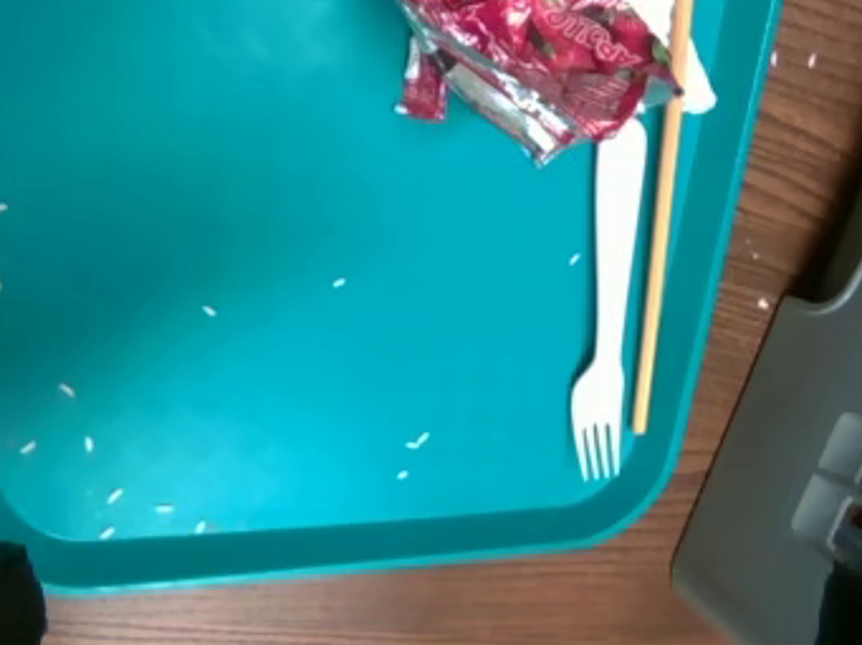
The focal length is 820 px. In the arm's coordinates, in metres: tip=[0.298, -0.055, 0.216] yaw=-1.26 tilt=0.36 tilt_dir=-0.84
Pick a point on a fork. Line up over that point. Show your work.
Fork: pixel (628, 158)
Spot straight below the gripper: (230, 209)
Error right in the image: about 0.157 m
Error up in the image: about 0.014 m
Image right, in the arm's axes = (cos(yaw), sin(yaw)) = (cos(-1.26), sin(-1.26)) = (0.306, -0.952)
Image up, in the arm's axes = (-sin(yaw), cos(yaw)) = (0.952, 0.306)
Move = error right * image right + error up * image up = 0.157 * (0.306, -0.952) + 0.014 * (0.952, 0.306) = (0.061, -0.145) m
Goal = tip + move = (0.298, -0.055) + (0.061, -0.145) = (0.359, -0.200) m
Distance to move = sqrt(0.061^2 + (-0.145)^2) = 0.157 m
Lined up to begin with (within 0.02 m)? 0.157 >= 0.02, so no
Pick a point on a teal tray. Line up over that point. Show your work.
Teal tray: pixel (163, 31)
Spot straight below the gripper: (230, 209)
Error right in the image: about -0.019 m
Error up in the image: about 0.060 m
Image right, in the arm's axes = (cos(yaw), sin(yaw)) = (cos(-1.26), sin(-1.26)) = (0.306, -0.952)
Image up, in the arm's axes = (-sin(yaw), cos(yaw)) = (0.952, 0.306)
Move = error right * image right + error up * image up = -0.019 * (0.306, -0.952) + 0.060 * (0.952, 0.306) = (0.051, 0.036) m
Goal = tip + move = (0.298, -0.055) + (0.051, 0.036) = (0.349, -0.019) m
Distance to move = sqrt(0.051^2 + 0.036^2) = 0.062 m
Lined up to begin with (within 0.02 m)? 0.062 >= 0.02, so no
